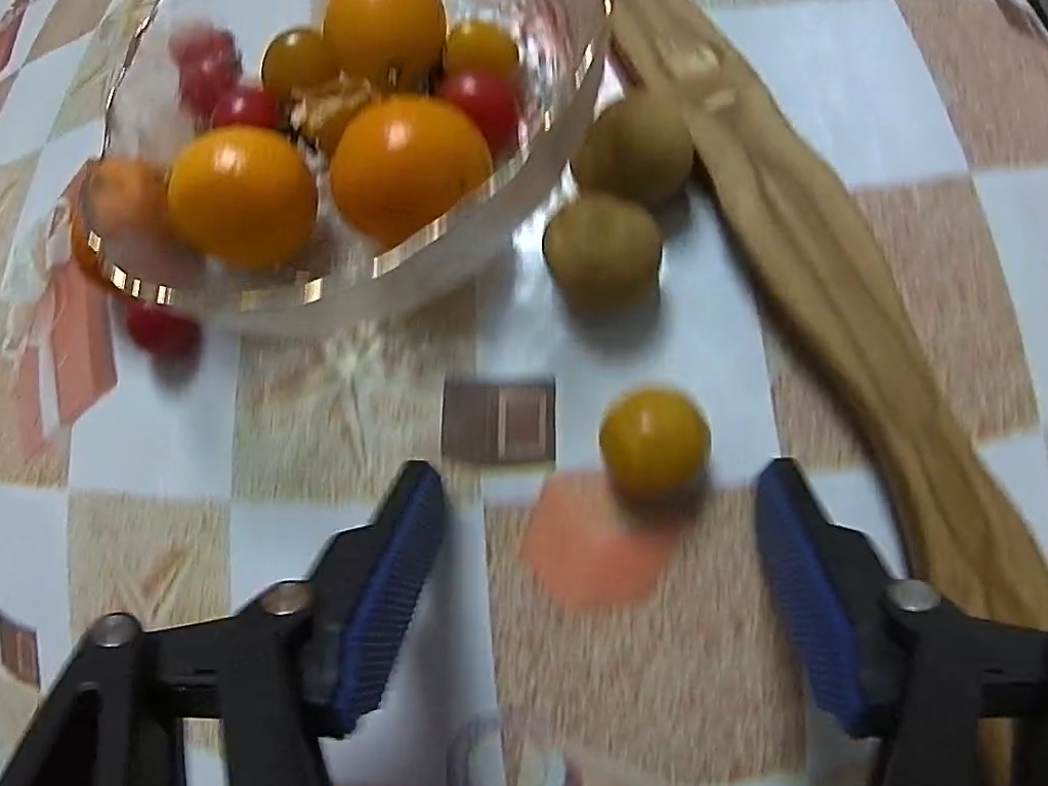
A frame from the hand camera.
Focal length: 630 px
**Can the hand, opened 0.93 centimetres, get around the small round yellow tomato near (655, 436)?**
no

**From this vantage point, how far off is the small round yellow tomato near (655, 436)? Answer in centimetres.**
It's about 11.0 centimetres away.

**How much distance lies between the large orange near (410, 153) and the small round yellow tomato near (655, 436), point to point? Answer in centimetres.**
~7.1 centimetres

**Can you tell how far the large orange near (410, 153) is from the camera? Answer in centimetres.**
11.6 centimetres from the camera.

